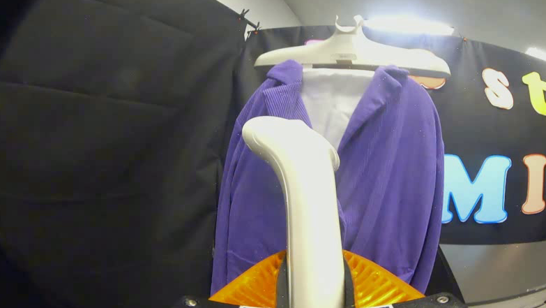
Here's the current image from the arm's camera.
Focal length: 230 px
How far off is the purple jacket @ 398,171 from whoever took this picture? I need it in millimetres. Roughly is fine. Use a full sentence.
The camera sees the purple jacket @ 398,171 at a depth of 288 mm.
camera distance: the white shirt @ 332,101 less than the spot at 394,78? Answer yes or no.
No
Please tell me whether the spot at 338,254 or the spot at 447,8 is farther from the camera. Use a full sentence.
Between the spot at 338,254 and the spot at 447,8, the object deeper in the scene is the spot at 447,8.
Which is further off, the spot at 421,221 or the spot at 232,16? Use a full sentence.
For the spot at 421,221 versus the spot at 232,16, the deeper object is the spot at 232,16.
